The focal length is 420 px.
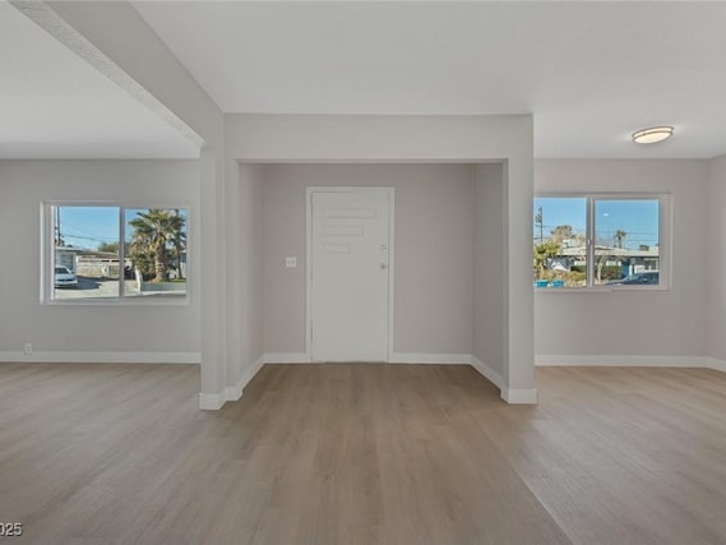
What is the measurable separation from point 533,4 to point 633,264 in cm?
425

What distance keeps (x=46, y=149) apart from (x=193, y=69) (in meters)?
3.12

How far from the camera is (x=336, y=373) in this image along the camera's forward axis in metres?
4.83

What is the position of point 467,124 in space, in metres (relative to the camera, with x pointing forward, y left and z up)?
(3.92, -0.97, 1.38)

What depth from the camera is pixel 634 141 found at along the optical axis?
14.5ft

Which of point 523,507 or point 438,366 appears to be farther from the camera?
point 438,366

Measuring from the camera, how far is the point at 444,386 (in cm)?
438

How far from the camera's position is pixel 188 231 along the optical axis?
17.6 ft

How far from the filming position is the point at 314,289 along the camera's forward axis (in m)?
5.25

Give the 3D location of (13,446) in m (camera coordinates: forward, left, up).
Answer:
(2.91, 2.44, -1.21)

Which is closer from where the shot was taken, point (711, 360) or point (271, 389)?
point (271, 389)

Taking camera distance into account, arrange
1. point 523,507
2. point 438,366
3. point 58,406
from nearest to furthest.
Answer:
point 523,507 → point 58,406 → point 438,366

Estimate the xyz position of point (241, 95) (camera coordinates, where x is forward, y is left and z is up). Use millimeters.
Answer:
(3460, 1001, 1464)

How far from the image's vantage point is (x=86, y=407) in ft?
12.1

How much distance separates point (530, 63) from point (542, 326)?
3417 millimetres

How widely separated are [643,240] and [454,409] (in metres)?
3.63

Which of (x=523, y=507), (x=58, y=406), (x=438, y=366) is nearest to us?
(x=523, y=507)

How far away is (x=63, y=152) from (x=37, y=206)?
2.93 ft

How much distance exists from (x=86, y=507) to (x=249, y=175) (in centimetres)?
323

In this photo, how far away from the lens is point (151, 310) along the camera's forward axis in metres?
5.37

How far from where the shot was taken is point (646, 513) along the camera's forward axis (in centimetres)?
218

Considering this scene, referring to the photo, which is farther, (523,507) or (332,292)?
(332,292)

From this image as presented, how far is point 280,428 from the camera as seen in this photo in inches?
128
